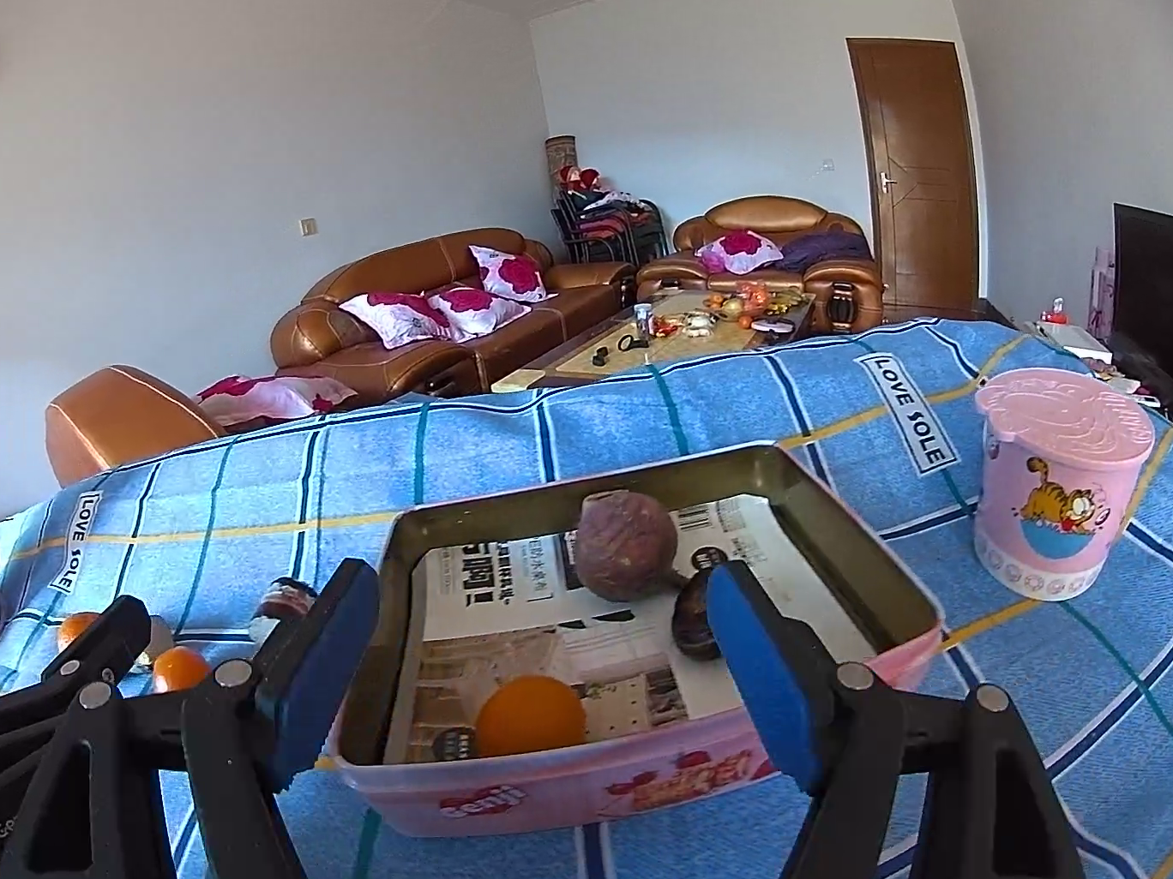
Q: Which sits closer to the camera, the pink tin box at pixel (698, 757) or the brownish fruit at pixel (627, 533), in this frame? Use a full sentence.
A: Measured from the camera, the closer of the pink tin box at pixel (698, 757) and the brownish fruit at pixel (627, 533) is the pink tin box.
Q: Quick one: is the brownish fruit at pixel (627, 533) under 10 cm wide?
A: Yes.
